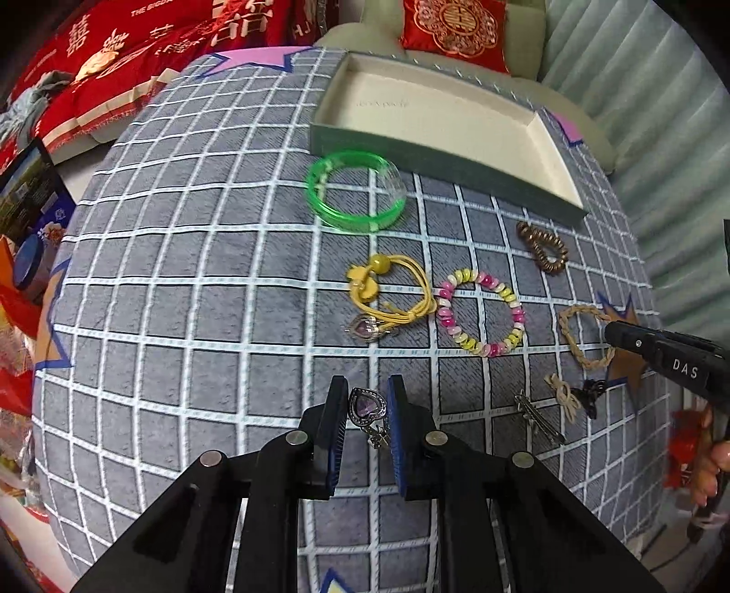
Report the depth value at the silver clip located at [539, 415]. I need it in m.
Somewhere near 0.173 m.
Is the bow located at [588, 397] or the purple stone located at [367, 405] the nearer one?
Going with the purple stone.
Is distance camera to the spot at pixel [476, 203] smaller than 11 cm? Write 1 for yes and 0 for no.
0
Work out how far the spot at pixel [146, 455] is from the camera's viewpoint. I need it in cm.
That's 12.1 cm.
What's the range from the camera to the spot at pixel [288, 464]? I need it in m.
Estimated at 0.061 m.
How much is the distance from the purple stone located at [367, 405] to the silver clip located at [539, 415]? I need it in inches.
Around 5.6 in.
